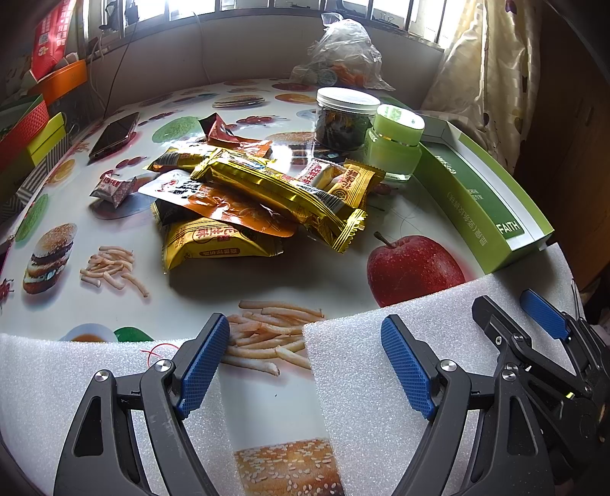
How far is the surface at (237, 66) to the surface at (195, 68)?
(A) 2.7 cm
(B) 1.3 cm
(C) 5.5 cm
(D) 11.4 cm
(D) 11.4 cm
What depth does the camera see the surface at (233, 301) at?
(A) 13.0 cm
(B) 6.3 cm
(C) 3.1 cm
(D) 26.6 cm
(A) 13.0 cm
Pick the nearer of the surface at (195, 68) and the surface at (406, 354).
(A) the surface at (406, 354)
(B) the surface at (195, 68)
(A) the surface at (406, 354)
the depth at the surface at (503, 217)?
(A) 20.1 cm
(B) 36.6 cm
(A) 20.1 cm
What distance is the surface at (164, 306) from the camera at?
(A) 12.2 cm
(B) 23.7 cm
(A) 12.2 cm
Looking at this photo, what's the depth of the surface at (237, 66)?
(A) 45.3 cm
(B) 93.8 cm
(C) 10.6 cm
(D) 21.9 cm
(A) 45.3 cm
